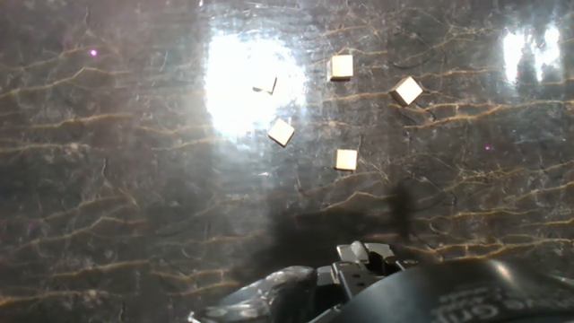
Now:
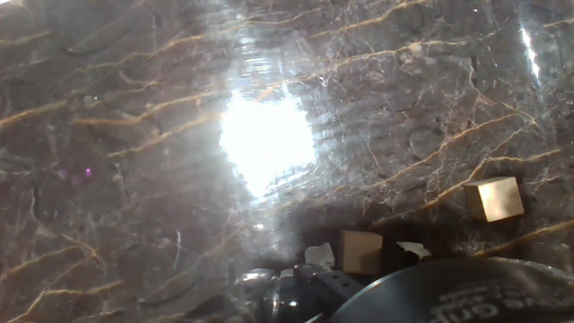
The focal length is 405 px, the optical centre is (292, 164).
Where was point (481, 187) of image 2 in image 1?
[334, 58]
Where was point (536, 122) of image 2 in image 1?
[377, 34]
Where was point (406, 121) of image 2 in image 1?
[307, 16]
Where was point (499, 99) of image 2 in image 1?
[360, 16]
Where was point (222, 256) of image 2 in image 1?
[189, 70]
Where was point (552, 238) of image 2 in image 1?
[371, 99]
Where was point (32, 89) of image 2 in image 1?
out of view
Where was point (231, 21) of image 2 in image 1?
out of view
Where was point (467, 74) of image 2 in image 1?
out of view
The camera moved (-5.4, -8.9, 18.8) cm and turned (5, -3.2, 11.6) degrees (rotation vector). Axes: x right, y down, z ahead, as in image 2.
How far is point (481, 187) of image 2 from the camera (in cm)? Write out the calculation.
Same point in image 1: (334, 58)
Lens distortion: small
Without the rotation = (334, 58) rotated by (-5, 3.2, -11.6) degrees = (337, 86)
Parallax in x = 337 - 481 = -144 px
Pixels from centre = 337 - 292 = 45 px
Depth = (focal length * move right - pixels from centre * move ahead) / parallax = (405 * (-5.4) - 45 * 18.8) / (-144) = (-2187 - 846) / (-144) = -3033 / (-144) = 21.1 cm
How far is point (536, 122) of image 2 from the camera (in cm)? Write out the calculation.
Same point in image 1: (377, 34)
Lens distortion: small
Without the rotation = (377, 34) rotated by (-5, 3.2, -11.6) degrees = (374, 54)
Parallax in x = 374 - 536 = -162 px
Pixels from centre = 374 - 292 = 82 px
Depth = (focal length * move right - pixels from centre * move ahead) / parallax = (405 * (-5.4) - 82 * 18.8) / (-162) = (-2187 - 1541.6) / (-162) = -3728.6 / (-162) = 23.0 cm
